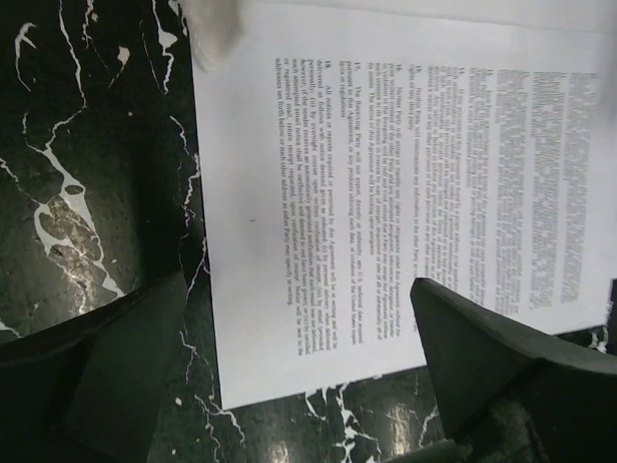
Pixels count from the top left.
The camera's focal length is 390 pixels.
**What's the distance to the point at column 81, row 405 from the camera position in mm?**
around 78 millimeters

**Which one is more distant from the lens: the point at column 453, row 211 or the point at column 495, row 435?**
the point at column 453, row 211

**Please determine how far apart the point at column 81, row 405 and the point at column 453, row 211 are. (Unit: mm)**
around 221 millimeters

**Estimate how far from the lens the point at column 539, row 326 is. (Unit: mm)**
around 286 millimeters

